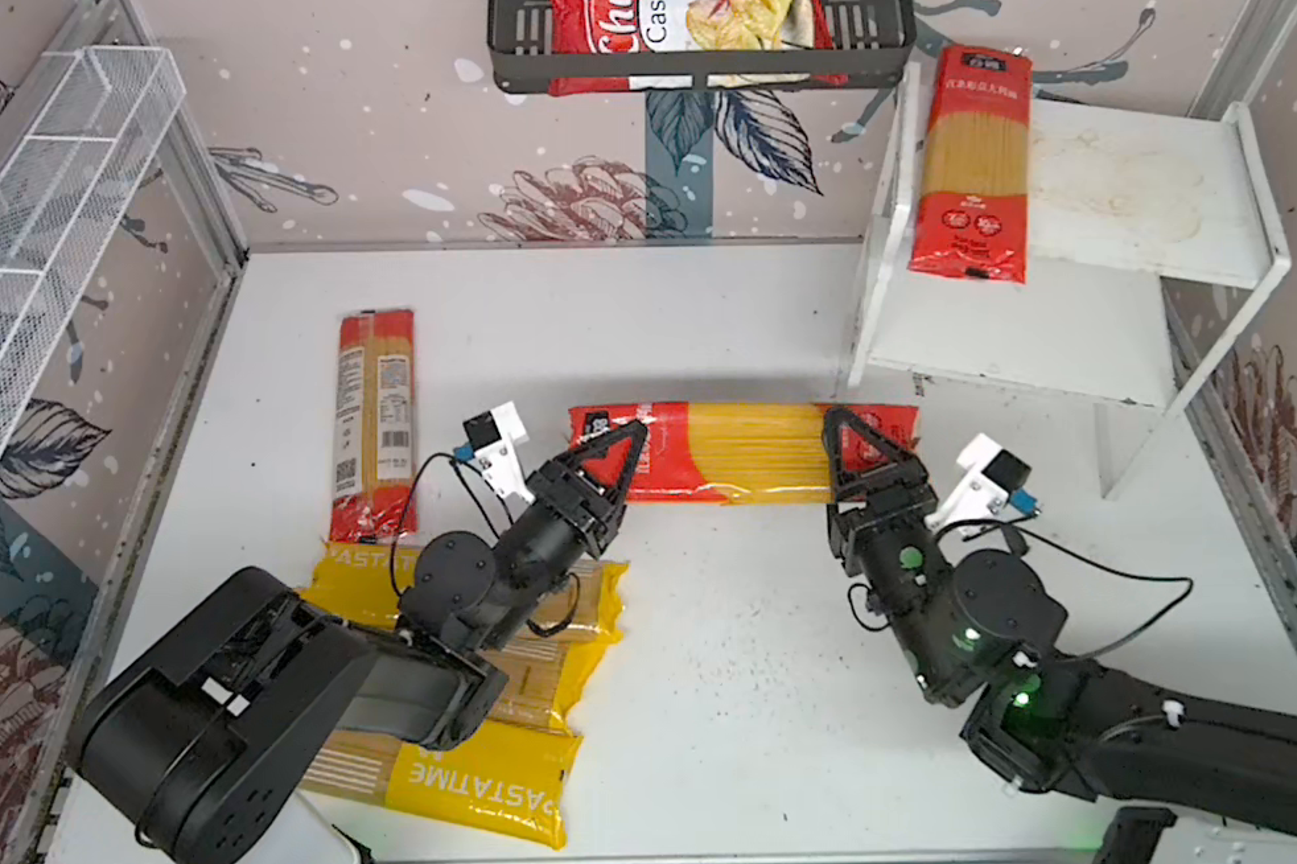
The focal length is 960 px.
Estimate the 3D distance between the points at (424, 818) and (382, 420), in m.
0.401
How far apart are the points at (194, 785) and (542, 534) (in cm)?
32.3
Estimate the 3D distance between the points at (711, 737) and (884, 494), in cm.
31.4
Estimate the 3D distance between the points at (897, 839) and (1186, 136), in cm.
65.9
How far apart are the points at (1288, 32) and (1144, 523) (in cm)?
53.8
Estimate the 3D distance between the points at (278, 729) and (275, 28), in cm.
81.2
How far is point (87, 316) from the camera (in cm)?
99.3
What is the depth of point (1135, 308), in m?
0.951
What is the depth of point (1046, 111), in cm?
87.2
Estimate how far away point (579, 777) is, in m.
0.818
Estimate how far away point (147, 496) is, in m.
1.067
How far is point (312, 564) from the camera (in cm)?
94.2
